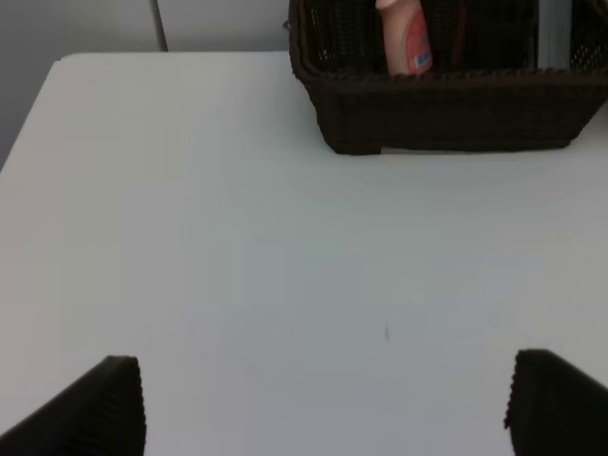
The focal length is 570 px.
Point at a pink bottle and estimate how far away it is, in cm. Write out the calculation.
Pixel: (406, 38)
Edges: (383, 39), (426, 31)
Span in the image = √((426 − 383)² + (39 − 31)²) = 44 px
Physical span ≈ 4.5 cm
Distance from the camera = focal length × physical span / span in the image = 570 × 4.5 / 44 = 58.3 cm
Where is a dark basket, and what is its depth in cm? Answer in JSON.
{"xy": [505, 109], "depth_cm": 49.4}
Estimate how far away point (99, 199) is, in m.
0.512
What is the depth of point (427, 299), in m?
0.441
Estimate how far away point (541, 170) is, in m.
0.533
